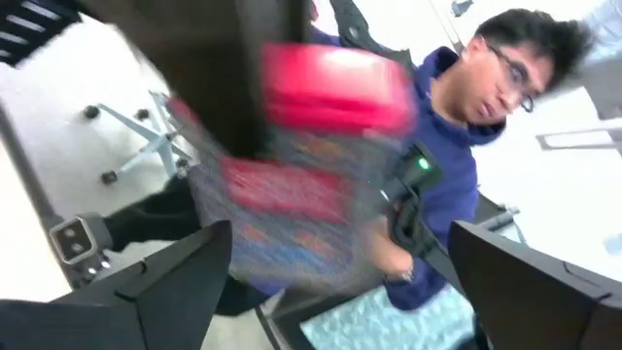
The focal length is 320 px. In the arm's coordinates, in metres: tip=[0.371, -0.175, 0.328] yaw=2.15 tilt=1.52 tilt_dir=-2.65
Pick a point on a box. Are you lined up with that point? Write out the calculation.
Box: pixel (291, 194)
Going straight down, the gripper lands at: (338, 235)
Offset right in the image ≈ -0.023 m
Offset up in the image ≈ -0.002 m
Image right, in the arm's axes = (cos(yaw), sin(yaw)) = (cos(2.15), sin(2.15)) = (-0.547, 0.837)
Image up, in the arm's axes = (-sin(yaw), cos(yaw)) = (-0.837, -0.547)
Move = offset right · image right + offset up · image up = -0.023 · (-0.547, 0.837) + (-0.002) · (-0.837, -0.547) = (0.014, -0.018) m
New position = tip + move = (0.371, -0.175) + (0.014, -0.018) = (0.385, -0.193) m
Distance to move = √(0.014² + (-0.018)²) = 0.023 m
Lined up (within 0.02 m)? 0.023 ≥ 0.02, so no
